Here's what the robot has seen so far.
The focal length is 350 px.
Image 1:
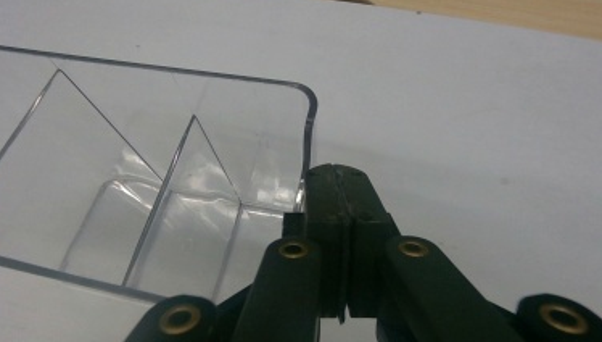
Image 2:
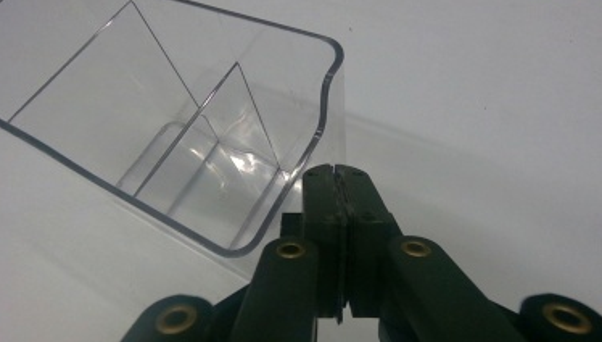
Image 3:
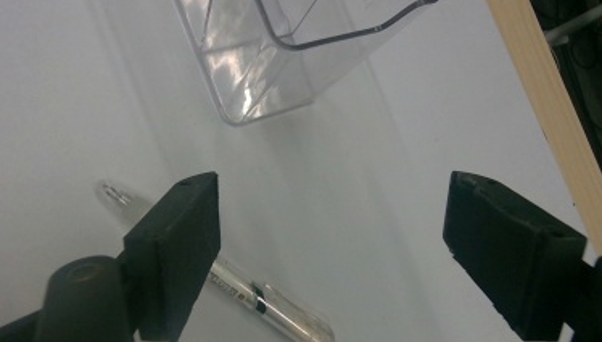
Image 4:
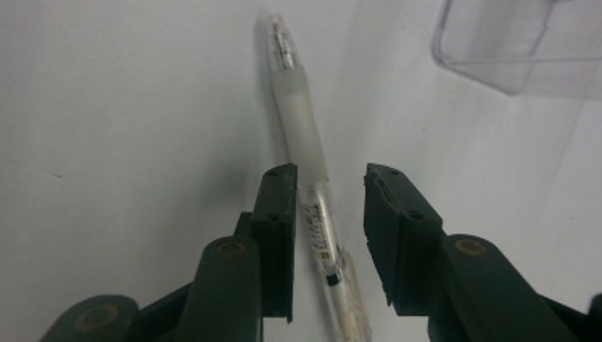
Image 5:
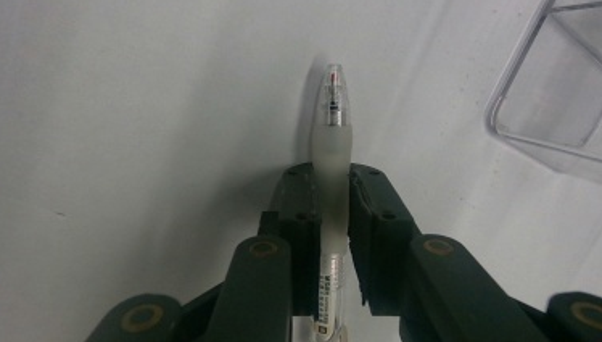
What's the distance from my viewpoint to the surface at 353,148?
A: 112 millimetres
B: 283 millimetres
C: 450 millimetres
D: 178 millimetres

A: 112 millimetres

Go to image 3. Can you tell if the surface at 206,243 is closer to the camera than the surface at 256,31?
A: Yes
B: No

A: Yes

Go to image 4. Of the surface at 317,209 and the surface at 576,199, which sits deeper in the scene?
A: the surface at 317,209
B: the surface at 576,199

B: the surface at 576,199

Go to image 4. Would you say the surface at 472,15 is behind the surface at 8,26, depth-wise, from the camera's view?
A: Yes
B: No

A: Yes

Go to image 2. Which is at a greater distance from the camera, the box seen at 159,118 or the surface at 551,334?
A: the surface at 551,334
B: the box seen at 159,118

B: the box seen at 159,118

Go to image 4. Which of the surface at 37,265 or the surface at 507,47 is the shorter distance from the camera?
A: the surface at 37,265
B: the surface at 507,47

A: the surface at 37,265

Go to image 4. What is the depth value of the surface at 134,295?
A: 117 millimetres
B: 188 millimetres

A: 117 millimetres

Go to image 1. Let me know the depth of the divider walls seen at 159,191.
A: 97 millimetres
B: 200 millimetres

B: 200 millimetres

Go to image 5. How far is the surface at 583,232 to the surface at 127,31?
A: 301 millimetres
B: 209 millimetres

B: 209 millimetres

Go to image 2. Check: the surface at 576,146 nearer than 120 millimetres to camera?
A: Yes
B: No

B: No

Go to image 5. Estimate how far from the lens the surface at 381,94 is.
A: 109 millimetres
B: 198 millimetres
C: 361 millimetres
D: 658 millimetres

A: 109 millimetres

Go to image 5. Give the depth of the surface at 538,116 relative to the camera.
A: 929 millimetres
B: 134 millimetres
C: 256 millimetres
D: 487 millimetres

B: 134 millimetres

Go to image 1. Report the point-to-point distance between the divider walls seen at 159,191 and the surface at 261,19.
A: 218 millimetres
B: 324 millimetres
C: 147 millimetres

C: 147 millimetres

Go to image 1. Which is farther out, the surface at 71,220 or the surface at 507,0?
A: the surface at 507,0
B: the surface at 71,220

A: the surface at 507,0

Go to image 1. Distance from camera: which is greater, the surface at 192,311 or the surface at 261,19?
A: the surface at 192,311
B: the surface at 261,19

B: the surface at 261,19

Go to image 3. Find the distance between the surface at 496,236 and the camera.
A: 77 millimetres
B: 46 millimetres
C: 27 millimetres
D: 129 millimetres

A: 77 millimetres

